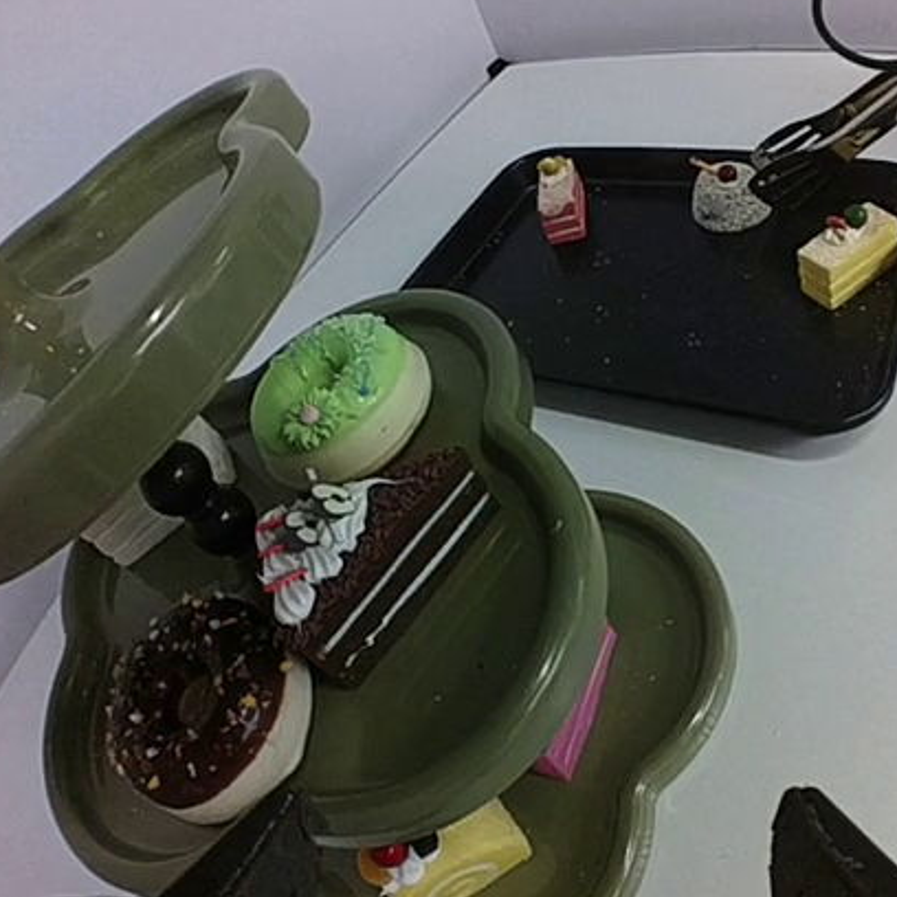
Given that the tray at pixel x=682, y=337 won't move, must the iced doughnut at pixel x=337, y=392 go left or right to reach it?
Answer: right
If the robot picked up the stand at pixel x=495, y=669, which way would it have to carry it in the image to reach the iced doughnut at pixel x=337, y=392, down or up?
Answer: up
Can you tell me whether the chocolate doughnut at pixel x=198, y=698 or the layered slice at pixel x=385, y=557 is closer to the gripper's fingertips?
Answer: layered slice
